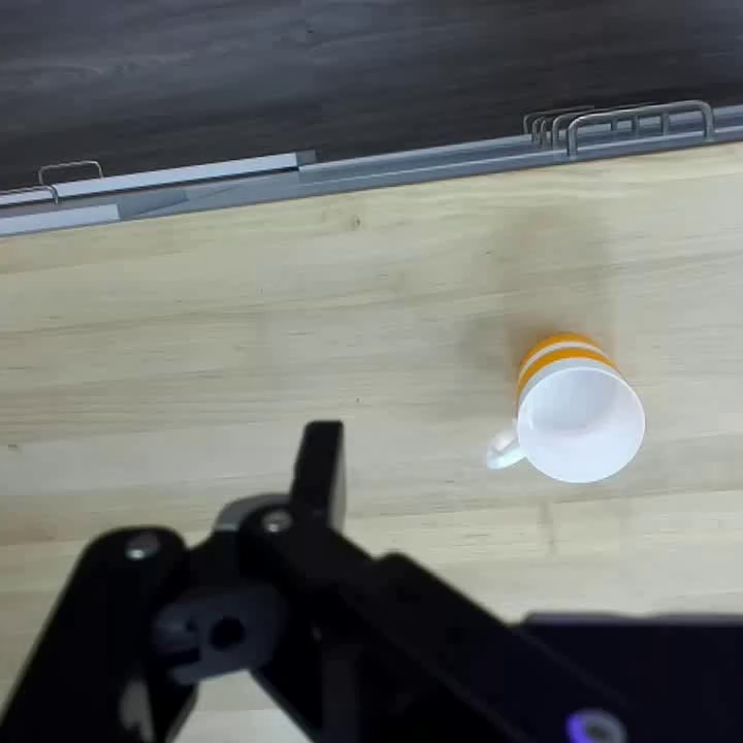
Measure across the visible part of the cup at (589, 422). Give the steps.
True span ≈ 7.9 cm
Edge pixels: (516, 394), (640, 443)
Span in pixels = √((640 − 516)² + (443 − 394)²) = 133 px
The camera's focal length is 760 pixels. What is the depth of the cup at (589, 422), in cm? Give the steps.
Depth = focal length × true span ÷ span in pixels = 760 × 7.9 ÷ 133 = 45.1 cm
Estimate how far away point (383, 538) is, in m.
0.568
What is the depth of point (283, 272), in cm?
50.9
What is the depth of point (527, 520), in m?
0.554
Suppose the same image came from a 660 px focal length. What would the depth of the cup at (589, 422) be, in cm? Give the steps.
Depth = focal length × true span ÷ span in pixels = 660 × 7.9 ÷ 133 = 39.2 cm
